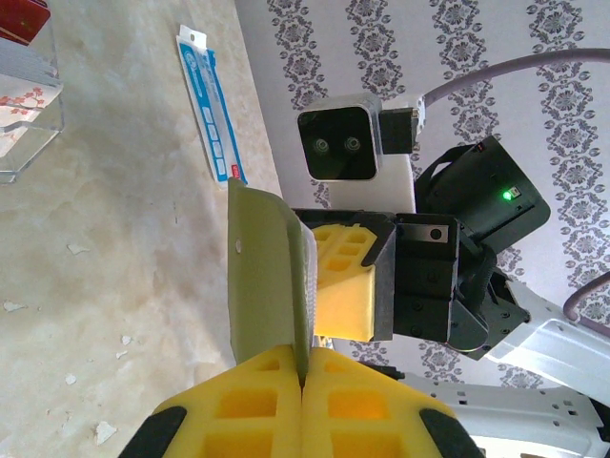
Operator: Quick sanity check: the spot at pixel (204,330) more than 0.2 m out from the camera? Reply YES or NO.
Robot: YES
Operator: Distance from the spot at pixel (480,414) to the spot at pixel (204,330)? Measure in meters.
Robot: 0.287 m
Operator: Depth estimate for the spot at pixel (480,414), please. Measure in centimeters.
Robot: 37.3 cm
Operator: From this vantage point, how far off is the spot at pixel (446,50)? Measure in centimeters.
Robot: 61.7 cm
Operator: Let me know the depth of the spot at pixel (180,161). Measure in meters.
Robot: 0.370 m
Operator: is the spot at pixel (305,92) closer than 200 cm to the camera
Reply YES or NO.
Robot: YES
